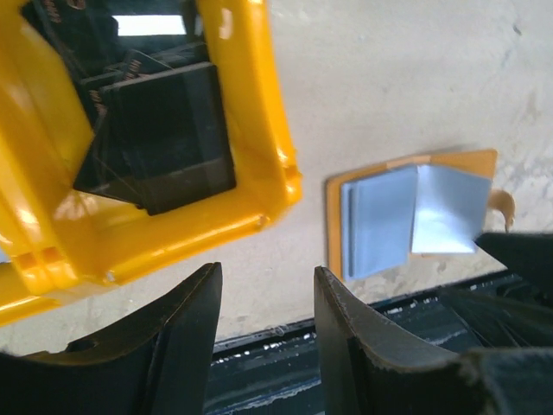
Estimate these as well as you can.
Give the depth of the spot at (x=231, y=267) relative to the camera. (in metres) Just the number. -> 0.29
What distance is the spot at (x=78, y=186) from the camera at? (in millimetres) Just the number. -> 209
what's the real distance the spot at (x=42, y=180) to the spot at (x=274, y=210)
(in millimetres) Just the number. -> 113
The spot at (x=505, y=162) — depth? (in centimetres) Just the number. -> 36
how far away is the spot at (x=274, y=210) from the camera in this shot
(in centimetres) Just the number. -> 21
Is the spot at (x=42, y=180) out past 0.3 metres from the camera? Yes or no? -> No.
